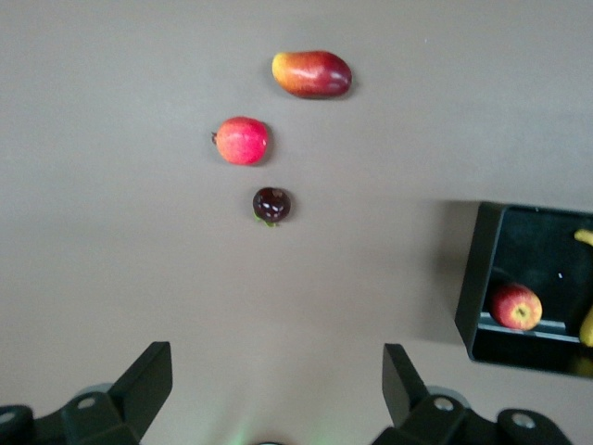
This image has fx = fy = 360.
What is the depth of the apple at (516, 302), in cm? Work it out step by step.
True span ≈ 7.0 cm
Opposite edges: (514, 329), (519, 284)
Span in the image = √((519 - 514)² + (329 - 284)²) = 45 px
Distance from the camera = focal length · true span / span in the image = 360 · 7.0 / 45 = 56.0 cm
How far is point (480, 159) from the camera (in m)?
0.57
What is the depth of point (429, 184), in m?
0.58
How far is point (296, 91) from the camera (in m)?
0.54
